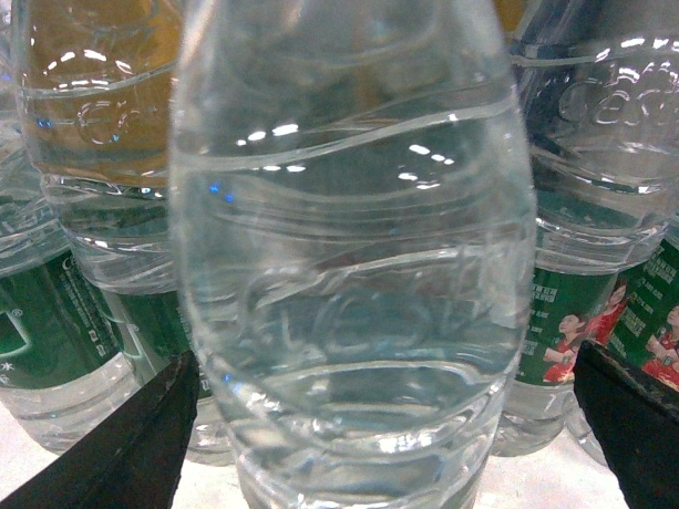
viewer distance to the spot at (33, 139) = 0.12 m.
the spot at (31, 342) range from camera = 0.16 m.
closest between the spot at (127, 498) and the spot at (652, 248) = The spot at (127, 498).
range to the spot at (566, 208) = 0.13 m.
